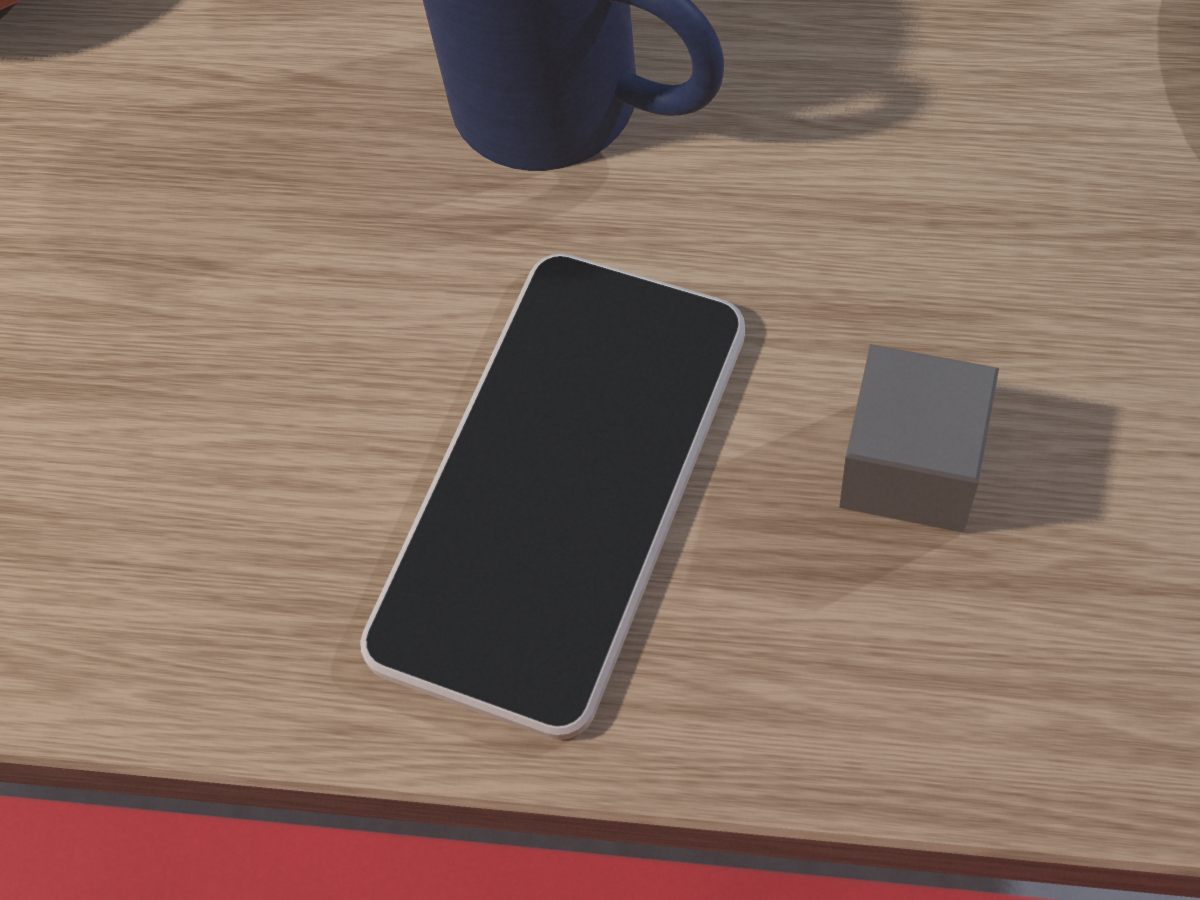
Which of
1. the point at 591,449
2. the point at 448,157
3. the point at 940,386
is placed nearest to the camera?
the point at 940,386

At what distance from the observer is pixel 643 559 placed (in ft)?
1.675

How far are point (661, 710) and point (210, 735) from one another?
132 mm

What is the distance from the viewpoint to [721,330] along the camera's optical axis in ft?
1.778

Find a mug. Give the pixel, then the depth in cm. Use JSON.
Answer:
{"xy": [560, 74], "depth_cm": 54.0}

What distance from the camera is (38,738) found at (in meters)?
0.509

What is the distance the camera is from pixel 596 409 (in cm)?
53.3

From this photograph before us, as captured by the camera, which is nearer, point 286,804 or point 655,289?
point 286,804

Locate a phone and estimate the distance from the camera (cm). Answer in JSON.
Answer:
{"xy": [555, 496], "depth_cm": 52.1}

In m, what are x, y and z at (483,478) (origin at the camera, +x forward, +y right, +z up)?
(0.526, -0.035, -0.009)

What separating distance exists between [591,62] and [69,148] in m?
0.192

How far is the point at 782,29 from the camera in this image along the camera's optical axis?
60.1 cm

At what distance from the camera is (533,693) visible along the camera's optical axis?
0.495 meters

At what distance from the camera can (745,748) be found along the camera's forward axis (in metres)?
0.492

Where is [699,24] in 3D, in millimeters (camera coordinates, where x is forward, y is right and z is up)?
(519, 30, 128)

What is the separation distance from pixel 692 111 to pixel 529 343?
3.62 inches

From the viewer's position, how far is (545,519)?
0.518m

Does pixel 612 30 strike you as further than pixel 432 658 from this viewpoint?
Yes

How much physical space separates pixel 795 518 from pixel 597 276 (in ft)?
0.335
